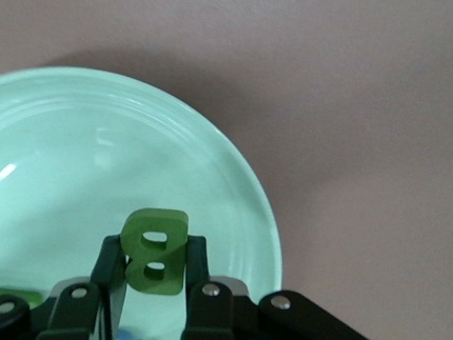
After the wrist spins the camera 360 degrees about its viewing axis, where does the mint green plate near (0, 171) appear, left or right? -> left
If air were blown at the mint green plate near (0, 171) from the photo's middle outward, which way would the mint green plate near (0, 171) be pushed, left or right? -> left
